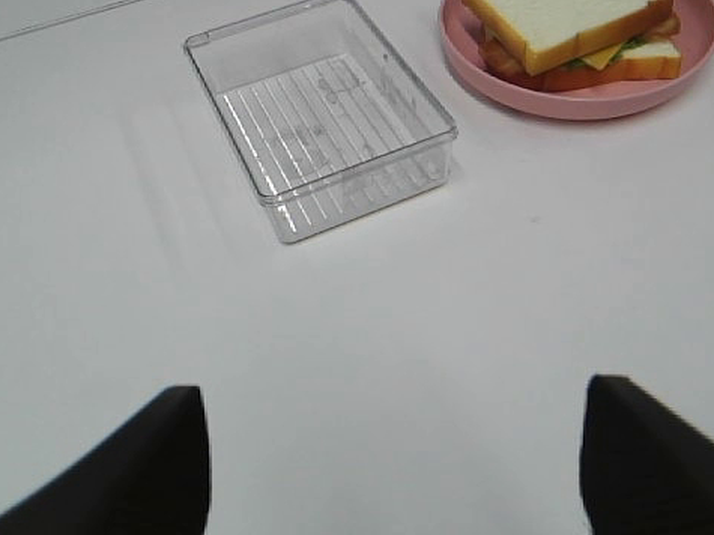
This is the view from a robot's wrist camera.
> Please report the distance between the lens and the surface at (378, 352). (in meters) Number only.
0.421
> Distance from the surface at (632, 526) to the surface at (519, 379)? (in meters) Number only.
0.305
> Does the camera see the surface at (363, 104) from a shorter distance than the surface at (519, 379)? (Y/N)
N
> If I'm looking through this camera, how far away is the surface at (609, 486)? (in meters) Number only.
0.108
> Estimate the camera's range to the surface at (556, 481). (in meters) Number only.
0.364
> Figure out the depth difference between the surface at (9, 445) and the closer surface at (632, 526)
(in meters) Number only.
0.308
